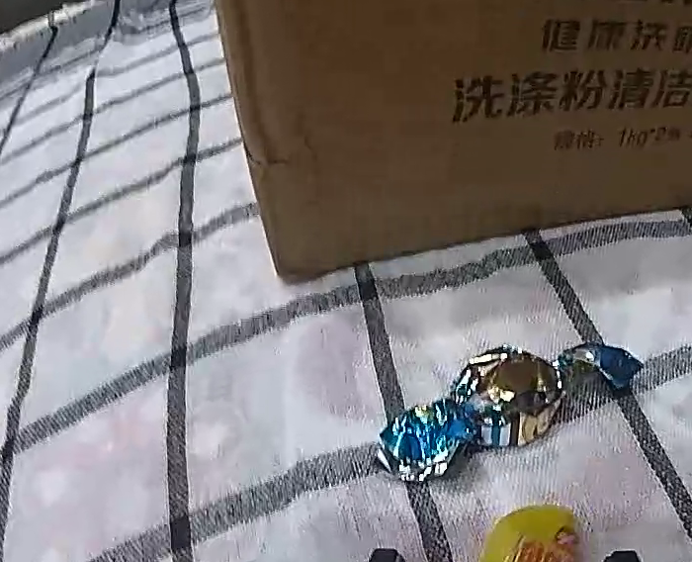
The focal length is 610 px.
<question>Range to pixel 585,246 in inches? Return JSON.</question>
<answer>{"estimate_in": 7.3}</answer>
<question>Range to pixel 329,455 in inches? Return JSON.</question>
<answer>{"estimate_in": 5.6}</answer>
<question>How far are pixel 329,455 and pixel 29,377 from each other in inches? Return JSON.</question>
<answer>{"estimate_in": 4.3}</answer>
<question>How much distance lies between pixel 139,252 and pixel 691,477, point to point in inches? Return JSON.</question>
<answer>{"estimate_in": 7.5}</answer>
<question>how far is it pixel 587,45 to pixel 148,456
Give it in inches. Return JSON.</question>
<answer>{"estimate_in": 6.1}</answer>
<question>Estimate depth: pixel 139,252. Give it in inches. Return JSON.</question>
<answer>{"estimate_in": 8.4}</answer>
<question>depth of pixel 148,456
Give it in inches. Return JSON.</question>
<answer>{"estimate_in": 5.9}</answer>
